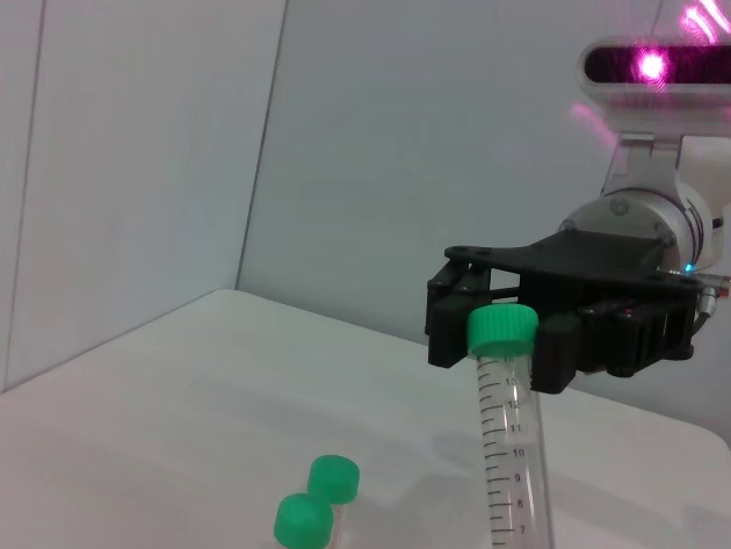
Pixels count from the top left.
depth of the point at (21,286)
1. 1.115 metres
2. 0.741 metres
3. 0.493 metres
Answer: 3.
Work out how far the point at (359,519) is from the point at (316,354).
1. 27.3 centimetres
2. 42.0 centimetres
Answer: 1.
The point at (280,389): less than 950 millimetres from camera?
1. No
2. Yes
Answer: 2.
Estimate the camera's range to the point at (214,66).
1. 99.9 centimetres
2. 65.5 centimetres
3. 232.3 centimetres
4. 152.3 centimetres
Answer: 2.
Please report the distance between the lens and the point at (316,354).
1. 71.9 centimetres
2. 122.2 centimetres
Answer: 1.
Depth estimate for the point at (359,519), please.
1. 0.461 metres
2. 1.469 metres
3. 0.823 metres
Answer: 1.
